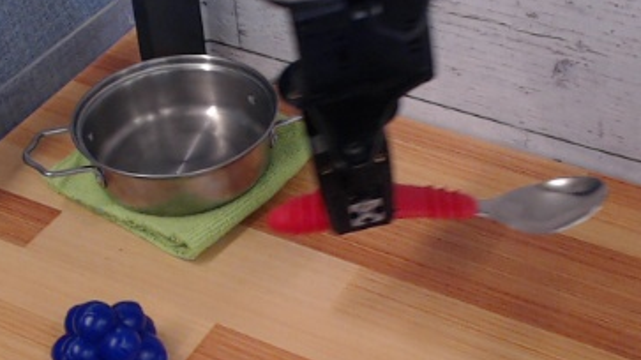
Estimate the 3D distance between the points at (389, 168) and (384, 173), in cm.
0.3
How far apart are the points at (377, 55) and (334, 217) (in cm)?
6.8
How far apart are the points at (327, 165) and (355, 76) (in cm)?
3.3
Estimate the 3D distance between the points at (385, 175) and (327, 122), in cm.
3.5
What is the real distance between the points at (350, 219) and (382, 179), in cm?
3.0
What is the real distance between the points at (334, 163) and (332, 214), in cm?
2.9
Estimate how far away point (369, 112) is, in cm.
37.0
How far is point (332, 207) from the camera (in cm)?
40.2
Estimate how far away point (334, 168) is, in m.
0.385
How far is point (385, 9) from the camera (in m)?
0.358
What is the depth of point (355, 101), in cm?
37.5
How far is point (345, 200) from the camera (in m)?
0.410
